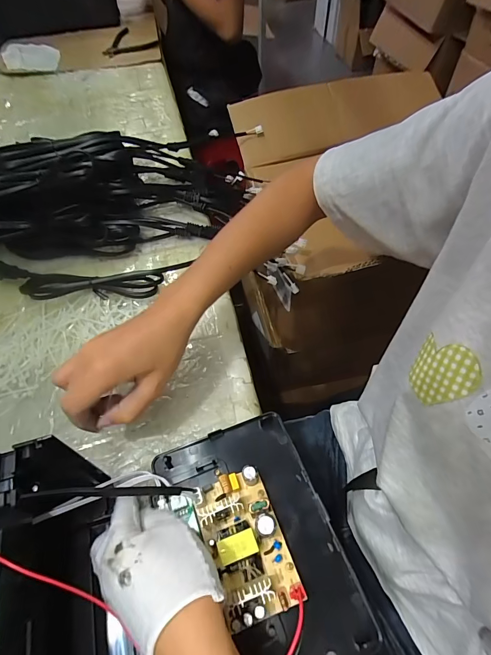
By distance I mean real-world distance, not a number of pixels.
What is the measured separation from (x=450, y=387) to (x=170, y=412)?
252 millimetres

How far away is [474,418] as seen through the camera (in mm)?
235

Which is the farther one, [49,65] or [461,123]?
[49,65]

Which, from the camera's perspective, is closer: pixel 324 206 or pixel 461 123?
pixel 461 123

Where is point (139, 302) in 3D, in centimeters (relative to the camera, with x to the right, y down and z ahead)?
(-13.4, -3.1, 43.5)

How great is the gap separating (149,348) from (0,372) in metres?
0.22

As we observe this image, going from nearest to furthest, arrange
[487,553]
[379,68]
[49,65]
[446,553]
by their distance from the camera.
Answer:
[487,553] < [446,553] < [49,65] < [379,68]

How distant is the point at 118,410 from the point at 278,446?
14.7cm

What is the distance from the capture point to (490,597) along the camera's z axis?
0.24 m

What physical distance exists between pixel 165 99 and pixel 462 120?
2.320 ft

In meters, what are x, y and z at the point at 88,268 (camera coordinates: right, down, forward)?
(-0.219, -0.080, 0.484)

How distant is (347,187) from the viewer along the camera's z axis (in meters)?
0.34

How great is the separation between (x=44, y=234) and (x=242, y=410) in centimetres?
36.1

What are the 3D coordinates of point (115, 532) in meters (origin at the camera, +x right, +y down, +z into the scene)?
(-0.091, 0.144, 0.236)

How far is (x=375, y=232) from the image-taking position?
1.136 feet

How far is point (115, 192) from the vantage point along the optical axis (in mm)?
485

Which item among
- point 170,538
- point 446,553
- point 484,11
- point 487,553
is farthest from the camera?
point 484,11

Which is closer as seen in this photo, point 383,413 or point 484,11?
point 383,413

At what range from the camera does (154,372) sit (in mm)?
292

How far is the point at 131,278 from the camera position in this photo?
0.44 m

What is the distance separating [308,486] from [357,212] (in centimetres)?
25.9

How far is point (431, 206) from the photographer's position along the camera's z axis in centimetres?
28.4

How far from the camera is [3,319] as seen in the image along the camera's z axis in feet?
1.41
